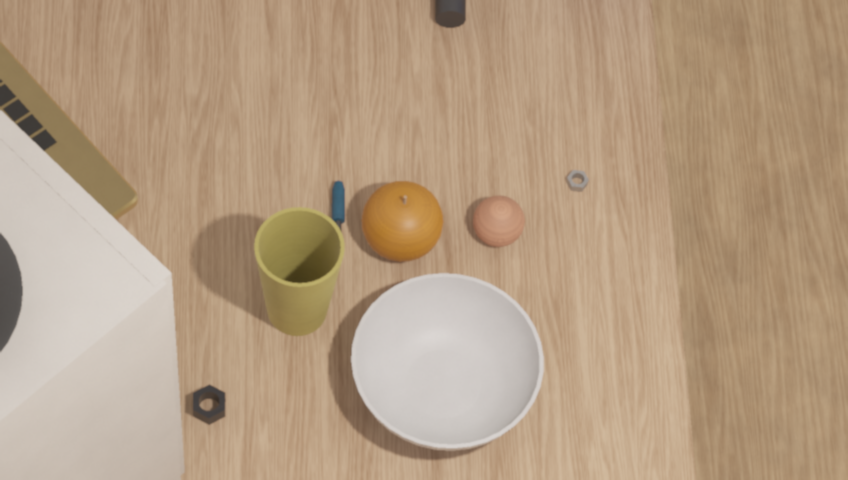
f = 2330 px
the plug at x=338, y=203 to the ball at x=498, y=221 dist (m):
0.14
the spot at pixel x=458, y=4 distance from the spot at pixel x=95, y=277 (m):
0.60
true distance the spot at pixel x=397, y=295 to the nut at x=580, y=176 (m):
0.21
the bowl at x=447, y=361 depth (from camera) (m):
1.88
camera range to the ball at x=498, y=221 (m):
1.90
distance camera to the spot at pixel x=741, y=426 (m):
2.61
